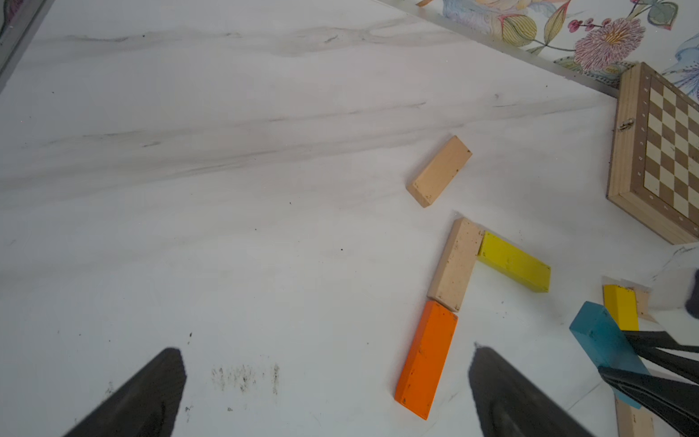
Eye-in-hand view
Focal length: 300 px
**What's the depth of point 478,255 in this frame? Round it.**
33 centimeters.

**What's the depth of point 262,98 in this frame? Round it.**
30 centimeters.

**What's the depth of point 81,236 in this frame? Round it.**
23 centimeters.

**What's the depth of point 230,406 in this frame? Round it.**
24 centimeters.

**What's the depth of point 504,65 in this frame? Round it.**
43 centimeters.

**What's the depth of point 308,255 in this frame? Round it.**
28 centimeters.

